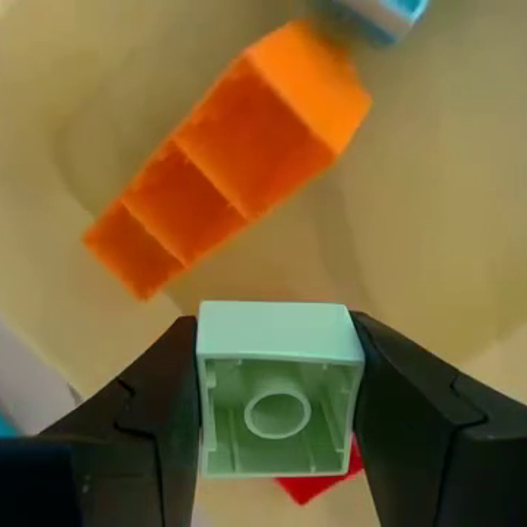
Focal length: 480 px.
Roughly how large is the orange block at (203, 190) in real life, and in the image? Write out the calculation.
Actual span ≈ 10.7 cm
Edges: (118, 276), (343, 51)
Apparent span = sqrt((343 - 118)^2 + (276 - 51)^2) = 318 px
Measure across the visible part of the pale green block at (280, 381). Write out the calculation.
Actual span ≈ 3.5 cm
Edges: (280, 303), (280, 475)
Apparent span = 475 - 303 = 172 px
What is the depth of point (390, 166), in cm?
17.2
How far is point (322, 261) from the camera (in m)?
0.184
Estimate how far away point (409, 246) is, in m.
0.180
